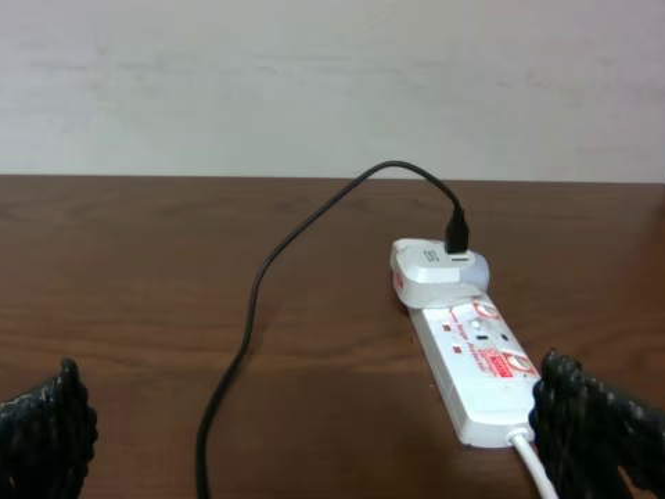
For point <391, 352> versus point <121, 69>, the deeper object is point <121, 69>.
The camera is separated from point <586, 434> by 0.08 meters.
Measured from the camera, point <486, 406> is 0.28 meters away.
Point <322, 158> lies at roughly 0.61 meters from the camera.
In this image, the depth of point <427, 147> is roughly 0.62 meters.
The estimated depth of point <225, 150> from the camera is 0.59 meters.
